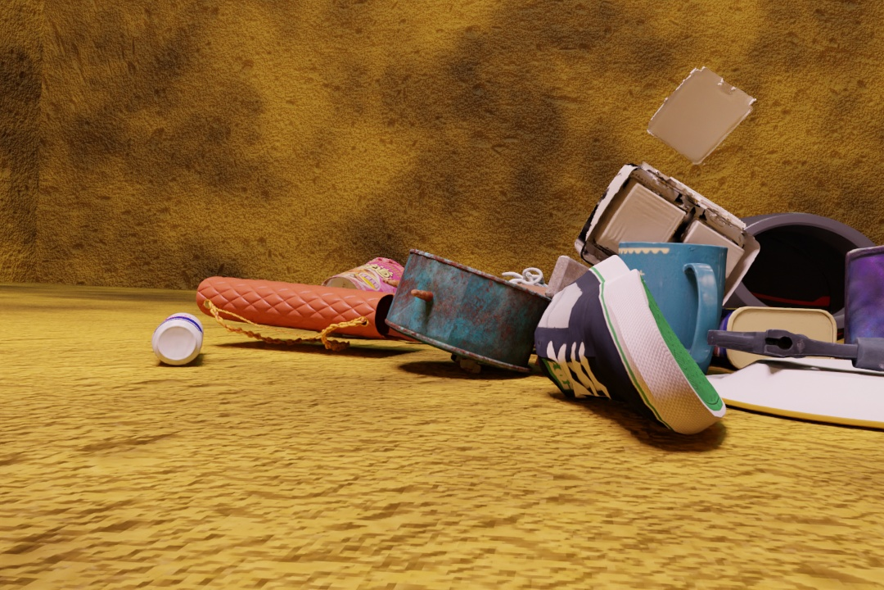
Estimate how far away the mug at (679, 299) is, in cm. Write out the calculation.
Edge pixels: (704, 244), (704, 372)
Real size ~ 9.9 cm
Size in pixels = 372 - 244 = 128 px
Focal length ~ 750 px
Depth = focal length * real size / size in pixels = 750 * 9.9 / 128 = 58.0 cm
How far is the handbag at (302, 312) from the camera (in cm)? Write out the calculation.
Edge pixels: (197, 289), (408, 340)
Real size ~ 19.9 cm
Size in pixels = sqrt((408 - 197)**2 + (340 - 289)**2) = 217 px
Depth = focal length * real size / size in pixels = 750 * 19.9 / 217 = 68.8 cm
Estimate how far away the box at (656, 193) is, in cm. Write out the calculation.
Edge pixels: (707, 67), (588, 263)
Real size ~ 20.8 cm
Size in pixels = sqrt((707 - 588)**2 + (263 - 67)**2) = 229 px
Depth = focal length * real size / size in pixels = 750 * 20.8 / 229 = 68.1 cm
